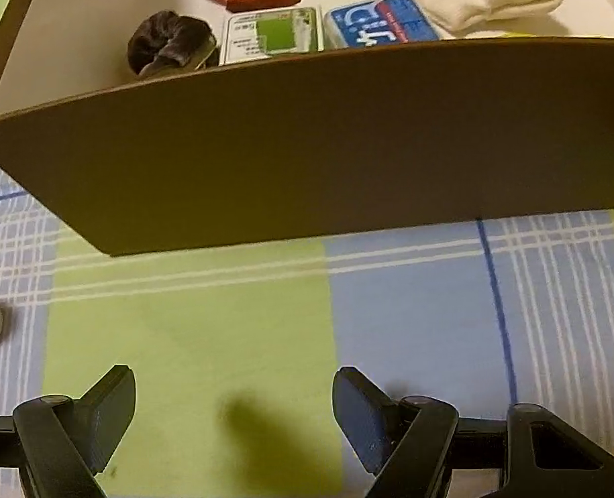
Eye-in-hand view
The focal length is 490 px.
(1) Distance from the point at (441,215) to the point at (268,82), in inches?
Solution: The straight-line distance between the point at (268,82) and the point at (441,215) is 4.6 inches.
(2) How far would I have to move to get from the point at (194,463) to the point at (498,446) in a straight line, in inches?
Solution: The estimated distance from the point at (498,446) to the point at (194,463) is 6.1 inches.
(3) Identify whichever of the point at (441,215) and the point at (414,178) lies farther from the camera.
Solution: Between the point at (414,178) and the point at (441,215), the one that lies farther from the camera is the point at (441,215).
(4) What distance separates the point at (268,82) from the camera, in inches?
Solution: Looking through the camera, the point at (268,82) is about 5.4 inches away.
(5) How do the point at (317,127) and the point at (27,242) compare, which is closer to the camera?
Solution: The nearer to the camera, of the point at (317,127) and the point at (27,242), is the point at (317,127).
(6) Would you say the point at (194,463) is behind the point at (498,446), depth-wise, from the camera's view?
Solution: Yes.
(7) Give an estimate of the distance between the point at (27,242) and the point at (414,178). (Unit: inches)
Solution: The distance separating the point at (27,242) and the point at (414,178) is roughly 8.5 inches.
